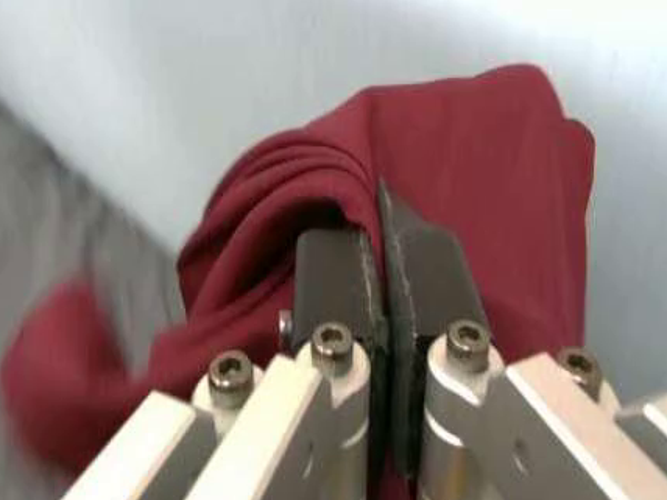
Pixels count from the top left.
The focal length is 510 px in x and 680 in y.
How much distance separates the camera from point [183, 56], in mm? About 507 millimeters.
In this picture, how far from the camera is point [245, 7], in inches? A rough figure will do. Depth: 17 inches.
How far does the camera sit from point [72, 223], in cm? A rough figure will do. 71 centimeters, roughly.
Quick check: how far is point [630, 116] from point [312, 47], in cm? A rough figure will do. That's roughly 23 centimeters.
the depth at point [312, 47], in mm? 411 millimeters or so.
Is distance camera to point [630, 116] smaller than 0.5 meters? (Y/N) Y.
